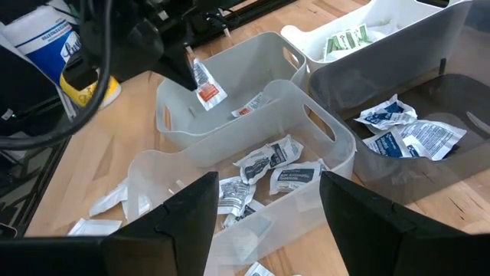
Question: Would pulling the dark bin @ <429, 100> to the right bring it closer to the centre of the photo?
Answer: no

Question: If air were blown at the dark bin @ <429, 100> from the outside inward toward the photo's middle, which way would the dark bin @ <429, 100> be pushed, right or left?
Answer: left

